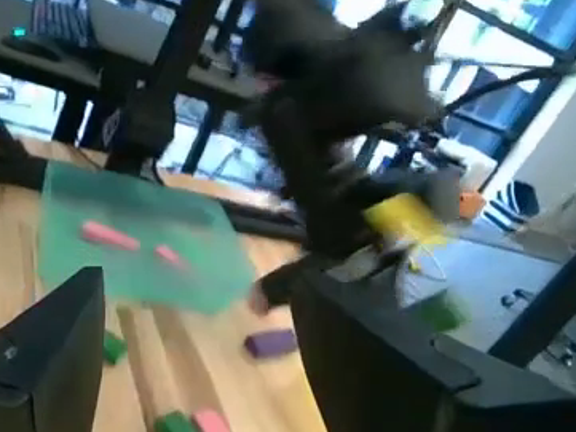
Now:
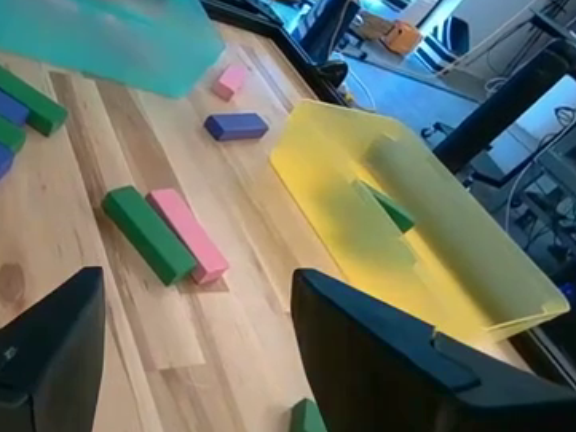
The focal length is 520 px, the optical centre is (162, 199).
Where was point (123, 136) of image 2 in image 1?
[174, 360]
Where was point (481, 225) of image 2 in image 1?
out of view
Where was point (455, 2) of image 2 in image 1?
[514, 167]
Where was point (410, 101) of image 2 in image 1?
[485, 267]
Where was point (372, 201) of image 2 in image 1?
hidden
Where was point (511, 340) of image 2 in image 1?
out of view
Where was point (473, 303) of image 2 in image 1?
out of view
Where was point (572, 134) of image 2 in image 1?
out of view
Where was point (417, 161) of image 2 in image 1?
hidden
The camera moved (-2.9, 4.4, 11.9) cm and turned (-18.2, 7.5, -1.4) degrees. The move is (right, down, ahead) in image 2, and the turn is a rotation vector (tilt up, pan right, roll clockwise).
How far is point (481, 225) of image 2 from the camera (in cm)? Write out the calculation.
In image 1: out of view, so can't triangulate
Estimated depth ~ 52.8 cm
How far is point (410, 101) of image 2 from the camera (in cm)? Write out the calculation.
In image 1: (485, 267)
Lens distortion: small
With the camera's turn undone = (485, 267) rotated by (18.2, -7.5, 1.4) degrees = (399, 108)
Disparity in x = 399 - 410 = -11 px
Pixels from centre = 399 - 162 = 237 px
Depth = (focal length * move right - pixels from centre * move ahead) / disparity = (520 * (-2.9) - 237 * 11.9) / (-11) = (-1508 - 2820.3) / (-11) = -4328.3 / (-11) = 393.5 cm
